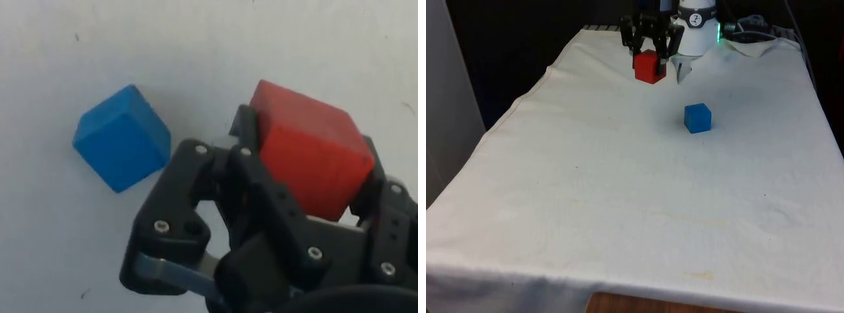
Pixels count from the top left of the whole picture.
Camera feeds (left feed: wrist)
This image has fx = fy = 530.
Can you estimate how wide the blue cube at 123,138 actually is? Roughly 6.4 centimetres.
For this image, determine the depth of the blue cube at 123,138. The blue cube at 123,138 sits about 37.3 centimetres away.
